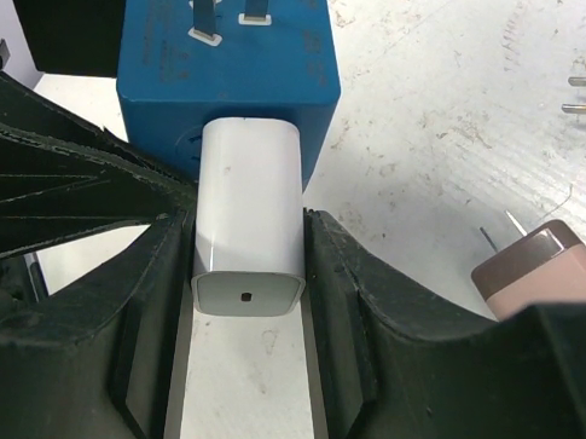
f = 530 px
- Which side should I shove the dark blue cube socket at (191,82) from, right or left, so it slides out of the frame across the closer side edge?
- right
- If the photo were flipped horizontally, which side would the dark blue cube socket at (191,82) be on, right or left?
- right
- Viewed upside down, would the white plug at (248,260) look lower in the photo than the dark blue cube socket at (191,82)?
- no
